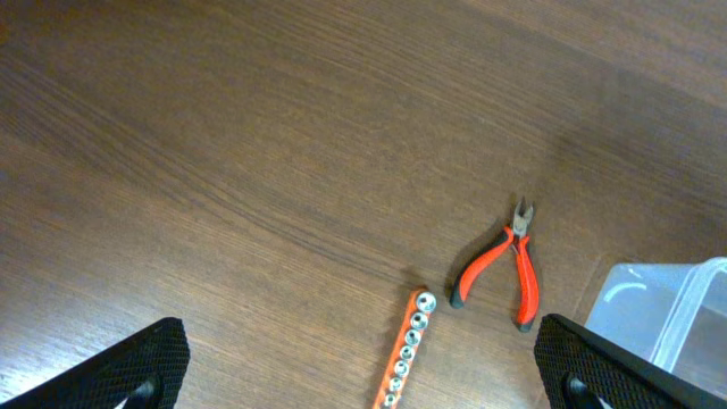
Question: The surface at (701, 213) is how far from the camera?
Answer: 33.4 cm, roughly.

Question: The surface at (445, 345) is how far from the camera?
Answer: 31.7 cm, roughly.

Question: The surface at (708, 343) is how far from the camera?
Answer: 32.4 cm, roughly.

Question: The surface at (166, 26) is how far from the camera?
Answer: 33.5 cm, roughly.

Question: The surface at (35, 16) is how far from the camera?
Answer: 33.2 cm, roughly.

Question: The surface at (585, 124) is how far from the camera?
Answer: 33.9 cm, roughly.

